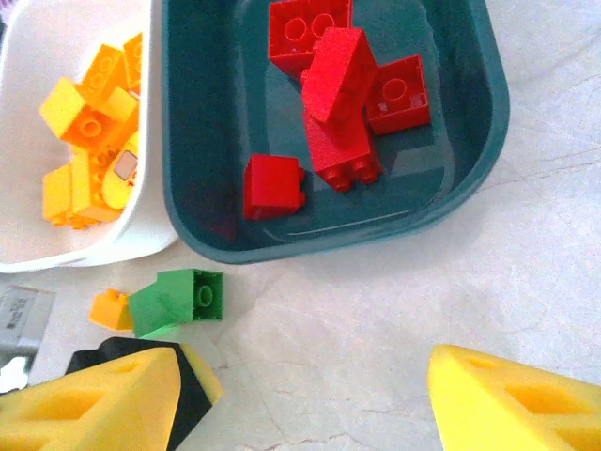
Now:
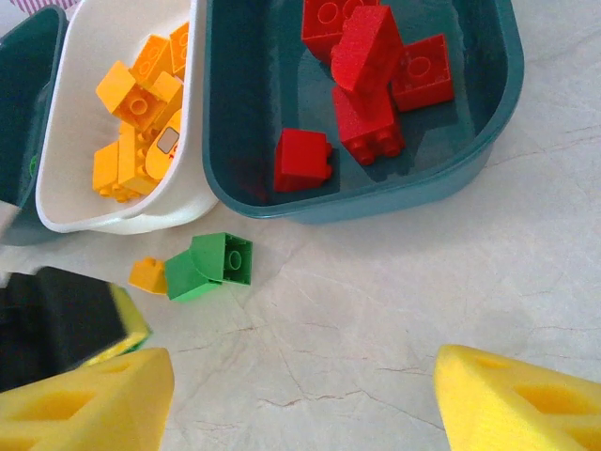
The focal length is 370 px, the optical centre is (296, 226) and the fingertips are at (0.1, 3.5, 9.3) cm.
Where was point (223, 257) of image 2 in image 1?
[192, 295]
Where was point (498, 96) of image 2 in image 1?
[483, 132]
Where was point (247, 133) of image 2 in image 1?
[212, 160]
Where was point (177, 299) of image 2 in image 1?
[144, 337]
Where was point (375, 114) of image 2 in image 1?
[350, 142]
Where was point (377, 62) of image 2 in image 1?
[350, 88]
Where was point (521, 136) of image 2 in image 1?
[501, 163]
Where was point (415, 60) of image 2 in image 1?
[390, 82]
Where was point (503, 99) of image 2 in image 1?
[489, 139]
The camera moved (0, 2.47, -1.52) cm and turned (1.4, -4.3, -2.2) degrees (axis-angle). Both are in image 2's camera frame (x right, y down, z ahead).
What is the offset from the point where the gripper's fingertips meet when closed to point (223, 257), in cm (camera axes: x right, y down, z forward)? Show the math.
Match in image 1: (192, 295)
Lens distortion: small
Corrected for the turn = (192, 295) rotated by (-1.4, 4.3, 2.2) degrees = (218, 300)
Parallax in y = 300 − 257 = 43 px
Pixels from centre = 300 − 226 = 74 px
Depth = (focal length × move down − pixels from centre × move ahead) ÷ parallax = (370 × 2.47 − 74 × (-1.52)) ÷ 43 = (913.9 − (-112.48)) ÷ 43 = 1026.38 ÷ 43 = 23.9 cm
Right of the camera = (x − centre x) × depth ÷ focal length = (223 − 296) × 23.9 ÷ 370 = -4.7 cm
Down from the camera = (y − centre y) × depth ÷ focal length = (257 − 226) × 23.9 ÷ 370 = 2.0 cm
From the fingertips = (right, down, depth) − fingertips = (-4.7, 2.0, 23.9) − (0.1, 3.5, 9.3) = (-4.8, -1.5, 14.6) cm
Is that point where the fingertips would close? no
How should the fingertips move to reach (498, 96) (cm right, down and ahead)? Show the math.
Match in image 1: (483, 132)
Lens distortion: small
Corrected for the turn = (483, 132) rotated by (-1.4, 4.3, 2.2) degrees = (522, 146)
Parallax in y = 146 − 96 = 50 px
Pixels from centre = 146 − 226 = -80 px
Depth = (focal length × move down − pixels from centre × move ahead) ÷ parallax = (370 × 2.47 − (-80) × (-1.52)) ÷ 50 = (913.9 − 121.6) ÷ 50 = 792.3 ÷ 50 = 15.8 cm
Right of the camera = (x − centre x) × depth ÷ focal length = (498 − 296) × 15.8 ÷ 370 = 8.6 cm
Down from the camera = (y − centre y) × depth ÷ focal length = (96 − 226) × 15.8 ÷ 370 = -5.6 cm
From the fingertips = (right, down, depth) − fingertips = (8.6, -5.6, 15.8) − (0.1, 3.5, 9.3) = (8.5, -9.1, 6.5) cm
Is that point where the fingertips would close? no
